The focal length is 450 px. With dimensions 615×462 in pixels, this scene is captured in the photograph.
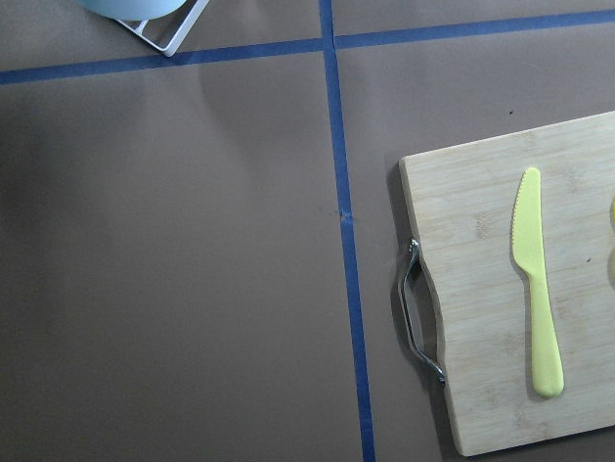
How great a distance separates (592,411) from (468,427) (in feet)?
0.315

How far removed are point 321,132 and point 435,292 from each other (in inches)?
5.87

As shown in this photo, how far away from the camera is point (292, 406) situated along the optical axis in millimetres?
355

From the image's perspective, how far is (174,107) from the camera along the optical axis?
13.69 inches

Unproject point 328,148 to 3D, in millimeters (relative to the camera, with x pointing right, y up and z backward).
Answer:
(16, 64, -351)

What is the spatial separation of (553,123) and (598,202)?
0.224ft

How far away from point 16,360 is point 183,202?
0.584 feet

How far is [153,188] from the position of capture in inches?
13.73

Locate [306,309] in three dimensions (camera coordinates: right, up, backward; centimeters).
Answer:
(-0.1, -6.1, -35.4)

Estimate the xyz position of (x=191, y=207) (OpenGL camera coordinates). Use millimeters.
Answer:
(-89, 18, -350)

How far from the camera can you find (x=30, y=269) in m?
0.348

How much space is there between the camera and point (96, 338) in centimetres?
35.0

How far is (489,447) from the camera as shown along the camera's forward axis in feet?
1.129

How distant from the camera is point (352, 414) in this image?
0.356 meters

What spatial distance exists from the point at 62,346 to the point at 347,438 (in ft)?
0.764

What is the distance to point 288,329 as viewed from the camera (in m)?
0.354

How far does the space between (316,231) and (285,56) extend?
13.6 centimetres

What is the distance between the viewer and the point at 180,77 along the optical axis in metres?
0.347
